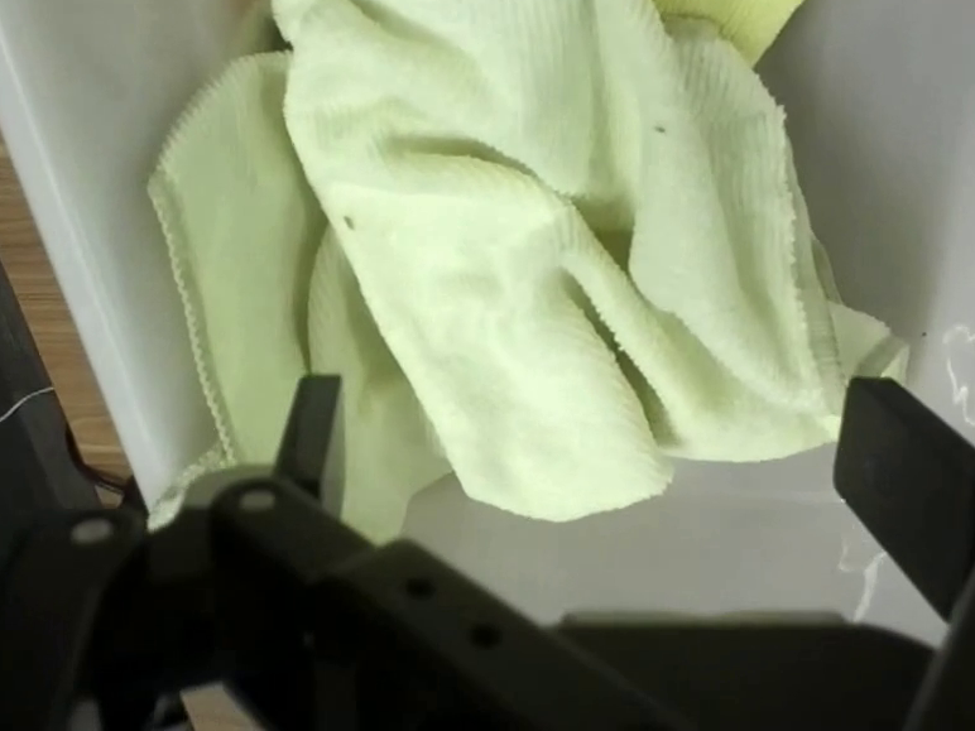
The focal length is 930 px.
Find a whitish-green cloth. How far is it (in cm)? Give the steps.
Position in the image: (481, 205)
Opposite edges: (179, 277), (780, 112)
Span in pixels = sqrt((780 - 179)^2 + (277 - 112)^2) = 623 px
Physical span ≈ 14.7 cm
Distance = focal length * physical span / span in pixels = 930 * 14.7 / 623 = 21.9 cm
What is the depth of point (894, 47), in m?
0.237
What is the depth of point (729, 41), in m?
0.219
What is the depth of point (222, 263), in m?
0.228
